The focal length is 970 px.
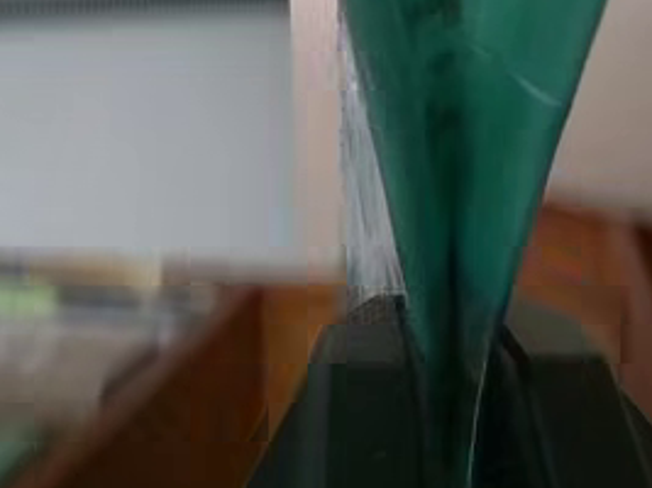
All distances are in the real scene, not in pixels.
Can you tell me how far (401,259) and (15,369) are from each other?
0.221 metres

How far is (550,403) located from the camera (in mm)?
71

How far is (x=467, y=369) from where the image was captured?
0.077 m

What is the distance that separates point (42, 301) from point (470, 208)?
270 mm

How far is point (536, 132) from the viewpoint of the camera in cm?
7.0

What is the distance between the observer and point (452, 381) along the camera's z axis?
7.8 cm

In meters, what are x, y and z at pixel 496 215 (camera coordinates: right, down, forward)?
(0.013, -0.002, 0.073)

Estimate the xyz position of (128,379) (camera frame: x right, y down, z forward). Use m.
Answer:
(-0.052, 0.036, 0.256)

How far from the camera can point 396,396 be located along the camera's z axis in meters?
0.073

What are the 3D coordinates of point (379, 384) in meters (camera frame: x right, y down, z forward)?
(0.004, 0.011, 0.074)

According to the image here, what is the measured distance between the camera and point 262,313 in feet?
1.092

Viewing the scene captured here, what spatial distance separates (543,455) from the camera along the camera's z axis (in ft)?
0.219

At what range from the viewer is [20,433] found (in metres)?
0.216

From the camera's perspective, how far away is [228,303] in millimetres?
306
